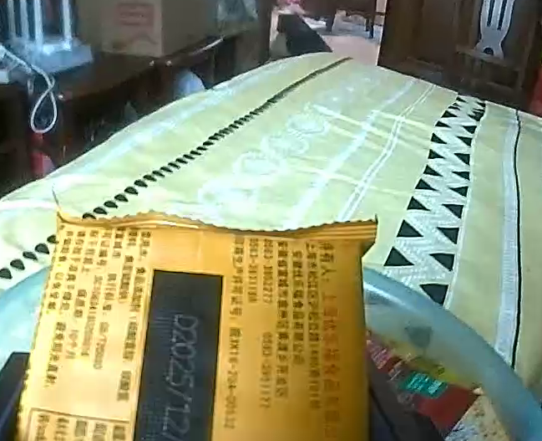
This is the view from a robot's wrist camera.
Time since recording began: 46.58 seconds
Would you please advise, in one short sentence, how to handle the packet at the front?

Please hold it gently by its sides so that the wrapper and its contents aren't crushed.

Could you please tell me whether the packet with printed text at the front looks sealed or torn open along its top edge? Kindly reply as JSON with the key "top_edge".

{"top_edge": "sealed"}

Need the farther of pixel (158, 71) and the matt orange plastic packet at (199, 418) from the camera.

Pixel (158, 71).

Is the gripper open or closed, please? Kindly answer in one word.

Closed

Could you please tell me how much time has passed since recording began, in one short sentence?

It has been 46.58 seconds since recording began.

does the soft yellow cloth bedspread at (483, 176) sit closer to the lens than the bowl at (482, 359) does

No.

